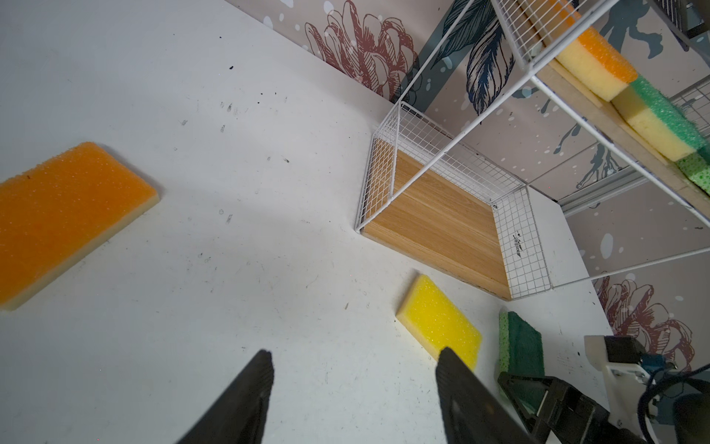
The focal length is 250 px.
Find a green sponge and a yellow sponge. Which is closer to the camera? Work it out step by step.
Green sponge: at (521, 358), depth ≈ 36.2 cm
Yellow sponge: at (430, 315), depth ≈ 31.7 cm
Depths: 31.7 < 36.2
Closer: yellow sponge
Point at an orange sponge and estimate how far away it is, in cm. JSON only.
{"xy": [70, 202], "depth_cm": 19.7}
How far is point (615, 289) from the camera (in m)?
0.634
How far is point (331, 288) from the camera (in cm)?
29.0
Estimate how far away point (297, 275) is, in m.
0.278
